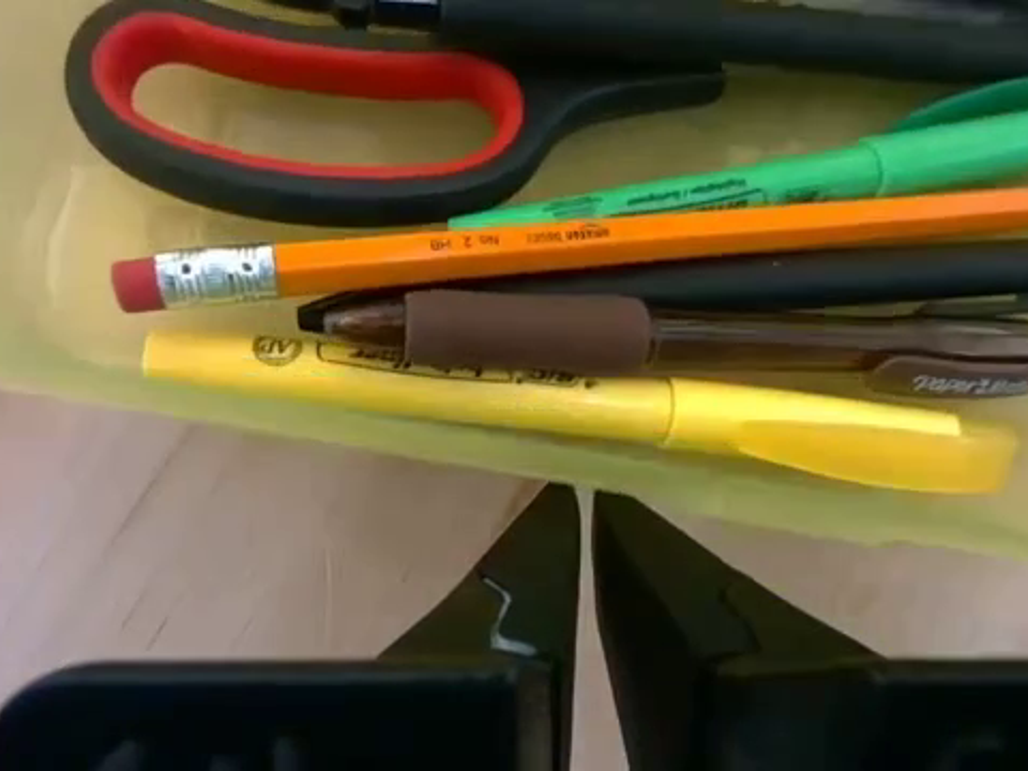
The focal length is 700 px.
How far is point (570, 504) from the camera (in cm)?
9.7
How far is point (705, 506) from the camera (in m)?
0.130
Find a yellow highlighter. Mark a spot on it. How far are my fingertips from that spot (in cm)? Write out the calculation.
Where the fingertips would meet: pixel (586, 514), depth: about 11.0 cm
Yellow highlighter: pixel (866, 442), depth: about 10.1 cm
Ahead = object depth - fingertip depth = 10.1 - 11.0 = -0.9 cm
Right of the fingertips: about 4.0 cm
Down from the fingertips: about -1.2 cm
Total distance = sqrt(ahead^2 + right^2 + down^2) = sqrt((-0.9)^2 + 4.0^2 + (-1.2)^2) = 4.3 cm
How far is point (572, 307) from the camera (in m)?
0.099
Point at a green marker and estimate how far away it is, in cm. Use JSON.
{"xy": [1022, 125], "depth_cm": 11.7}
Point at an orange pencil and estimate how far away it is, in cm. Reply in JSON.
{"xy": [223, 275], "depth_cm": 9.6}
